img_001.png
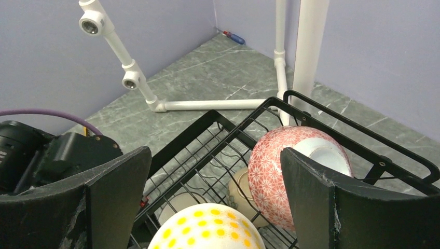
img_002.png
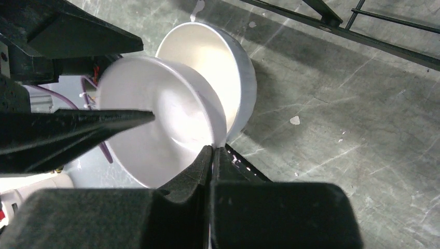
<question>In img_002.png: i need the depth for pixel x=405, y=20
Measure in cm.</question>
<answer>15.6 cm</answer>
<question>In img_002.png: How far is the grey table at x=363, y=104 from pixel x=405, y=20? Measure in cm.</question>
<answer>6.4 cm</answer>
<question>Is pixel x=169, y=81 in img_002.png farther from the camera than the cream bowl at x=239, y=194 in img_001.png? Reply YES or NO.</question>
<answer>NO</answer>
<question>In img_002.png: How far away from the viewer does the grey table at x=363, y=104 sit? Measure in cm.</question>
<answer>18.1 cm</answer>
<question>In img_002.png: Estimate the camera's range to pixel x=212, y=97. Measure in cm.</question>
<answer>15.0 cm</answer>
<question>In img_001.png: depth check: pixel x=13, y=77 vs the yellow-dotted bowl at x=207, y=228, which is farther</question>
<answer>pixel x=13, y=77</answer>
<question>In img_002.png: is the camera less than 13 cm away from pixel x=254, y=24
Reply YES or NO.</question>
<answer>NO</answer>
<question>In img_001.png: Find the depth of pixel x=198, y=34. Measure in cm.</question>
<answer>84.5 cm</answer>
